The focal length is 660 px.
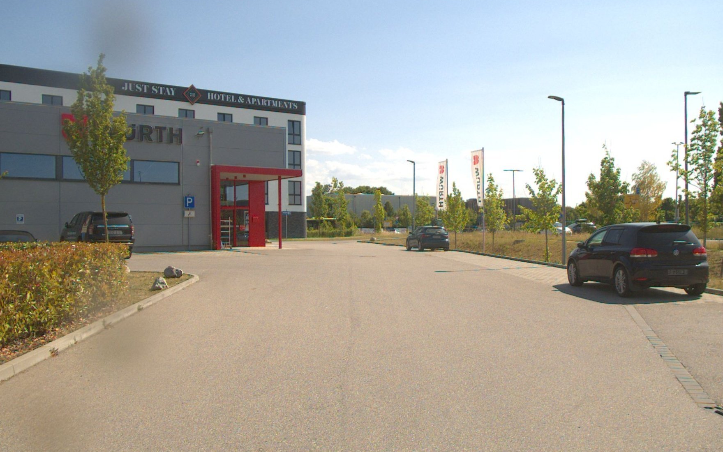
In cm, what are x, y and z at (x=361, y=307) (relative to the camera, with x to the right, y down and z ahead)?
(0, 141, 1207)

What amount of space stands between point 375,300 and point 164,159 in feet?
79.7

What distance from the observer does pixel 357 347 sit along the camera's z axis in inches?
322

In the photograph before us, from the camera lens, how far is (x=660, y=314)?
11.0 meters

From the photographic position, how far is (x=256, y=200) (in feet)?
138

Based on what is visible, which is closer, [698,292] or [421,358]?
[421,358]

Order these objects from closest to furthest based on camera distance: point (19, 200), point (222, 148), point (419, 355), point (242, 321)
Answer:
point (419, 355) → point (242, 321) → point (19, 200) → point (222, 148)

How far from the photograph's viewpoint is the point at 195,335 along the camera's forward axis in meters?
9.07

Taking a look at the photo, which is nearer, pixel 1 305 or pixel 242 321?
pixel 1 305

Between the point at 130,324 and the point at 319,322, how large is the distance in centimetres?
285

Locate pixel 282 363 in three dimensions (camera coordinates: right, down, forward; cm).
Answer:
(-86, 142, 725)

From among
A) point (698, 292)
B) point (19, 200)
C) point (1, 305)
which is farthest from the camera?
point (19, 200)

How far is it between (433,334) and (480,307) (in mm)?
3131

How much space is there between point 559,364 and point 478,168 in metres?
41.9

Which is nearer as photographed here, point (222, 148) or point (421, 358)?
point (421, 358)

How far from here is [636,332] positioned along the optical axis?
934 centimetres

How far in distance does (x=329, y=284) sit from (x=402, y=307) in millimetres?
4904

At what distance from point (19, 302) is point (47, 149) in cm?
2642

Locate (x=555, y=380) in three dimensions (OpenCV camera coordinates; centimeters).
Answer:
(190, 144, 651)

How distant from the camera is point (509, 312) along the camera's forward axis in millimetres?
11255

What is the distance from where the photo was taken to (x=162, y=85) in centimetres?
6441

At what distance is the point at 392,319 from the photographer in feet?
34.8

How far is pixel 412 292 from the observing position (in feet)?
47.6
